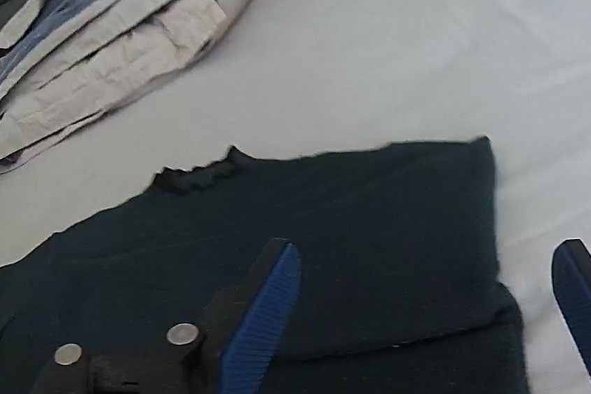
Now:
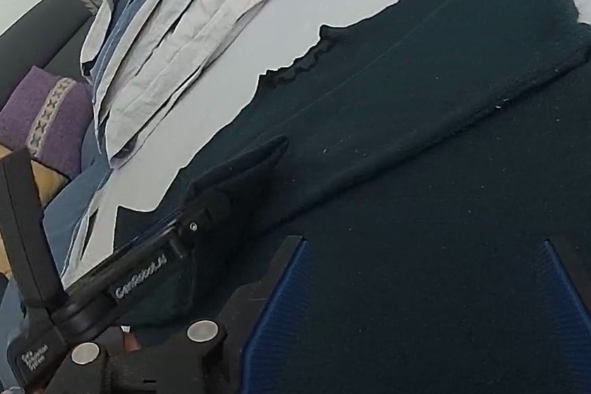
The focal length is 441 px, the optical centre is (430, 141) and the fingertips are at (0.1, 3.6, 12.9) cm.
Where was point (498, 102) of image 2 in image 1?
[396, 342]
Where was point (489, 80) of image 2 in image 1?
[392, 314]
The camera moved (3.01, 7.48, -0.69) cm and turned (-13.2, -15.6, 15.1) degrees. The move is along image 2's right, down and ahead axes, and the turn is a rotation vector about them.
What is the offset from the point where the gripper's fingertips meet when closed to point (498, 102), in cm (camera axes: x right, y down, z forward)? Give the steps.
Match in image 1: (396, 342)
Lens distortion: too large to triangulate
Estimated depth: about 25.0 cm
Right of the camera = (x - centre x) * depth / focal length = (498 - 430) * 25.0 / 441 = 3.9 cm
Down from the camera = (y - centre y) * depth / focal length = (102 - 141) * 25.0 / 441 = -2.2 cm
From the fingertips = (right, down, depth) - fingertips = (3.9, -2.2, 25.0) - (0.1, 3.6, 12.9) = (3.8, -5.8, 12.1) cm
Would closing now pinch that exact spot? no
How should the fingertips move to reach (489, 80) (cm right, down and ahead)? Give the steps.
Match in image 1: (392, 314)
Lens distortion: too large to triangulate
Estimated depth: about 26.6 cm
Right of the camera = (x - centre x) * depth / focal length = (489 - 430) * 26.6 / 441 = 3.6 cm
Down from the camera = (y - centre y) * depth / focal length = (80 - 141) * 26.6 / 441 = -3.7 cm
From the fingertips = (right, down, depth) - fingertips = (3.6, -3.7, 26.6) - (0.1, 3.6, 12.9) = (3.5, -7.3, 13.7) cm
Would closing now pinch that exact spot? no
